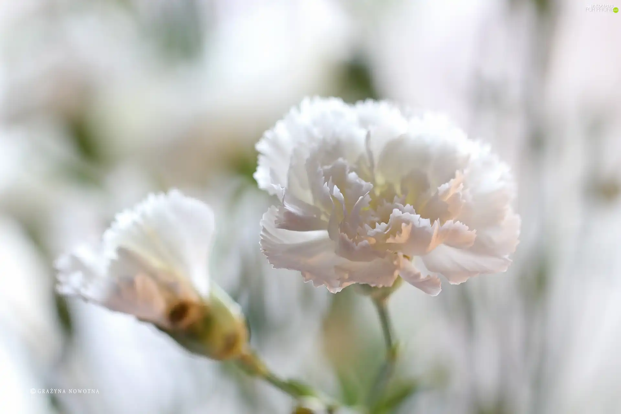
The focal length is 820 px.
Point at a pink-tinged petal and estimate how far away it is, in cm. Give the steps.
Pixel: (319, 257)
Edges: (261, 236), (391, 283)
Apparent size = sqrt((391 - 261)^2 + (283 - 236)^2) = 138 px
Real size: about 2.2 cm
Depth = focal length * real size / apparent size = 820 * 2.2 / 138 = 13.1 cm
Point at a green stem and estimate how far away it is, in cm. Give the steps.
Pixel: (389, 354)
Edges: (372, 408), (387, 297)
Apparent size = sqrt((387 - 372)^2 + (408 - 297)^2) = 112 px
Real size: about 2.3 cm
Depth = focal length * real size / apparent size = 820 * 2.3 / 112 = 16.8 cm
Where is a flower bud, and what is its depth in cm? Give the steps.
Pixel: (210, 326)
Edges: (168, 317), (248, 334)
Apparent size = sqrt((248 - 168)^2 + (334 - 317)^2) = 82 px
Real size: about 1.6 cm
Depth = focal length * real size / apparent size = 820 * 1.6 / 82 = 16.0 cm
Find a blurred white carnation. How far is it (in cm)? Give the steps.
Pixel: (383, 197)
Edges: (256, 172), (519, 224)
Apparent size = sqrt((519 - 256)^2 + (224 - 172)^2) = 268 px
Real size: about 4.5 cm
Depth = focal length * real size / apparent size = 820 * 4.5 / 268 = 13.8 cm
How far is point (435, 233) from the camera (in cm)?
12.8
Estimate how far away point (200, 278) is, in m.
0.168
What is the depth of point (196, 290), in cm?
16.5
